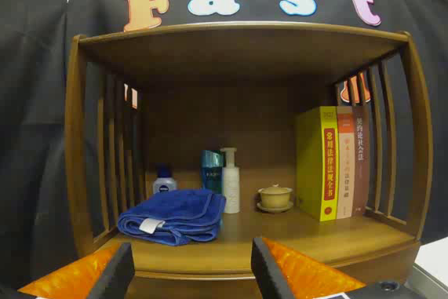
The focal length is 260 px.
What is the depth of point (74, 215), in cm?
32.3
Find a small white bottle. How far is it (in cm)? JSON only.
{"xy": [163, 181], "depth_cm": 62.8}
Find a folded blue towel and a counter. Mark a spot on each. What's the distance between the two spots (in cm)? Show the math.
Folded blue towel: at (173, 216), depth ≈ 43.9 cm
Counter: at (304, 238), depth ≈ 40.8 cm
Offset across the image ≈ 24.3 cm
Depth offset = 43.9 − 40.8 = 3.1 cm
Distance = √(offset across the image² + depth offset²) = √(24.3² + 3.1²) = 24.5 cm
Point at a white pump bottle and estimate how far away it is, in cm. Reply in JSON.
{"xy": [231, 181], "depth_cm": 61.8}
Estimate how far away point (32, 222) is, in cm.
70.1
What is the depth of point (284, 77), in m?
0.60
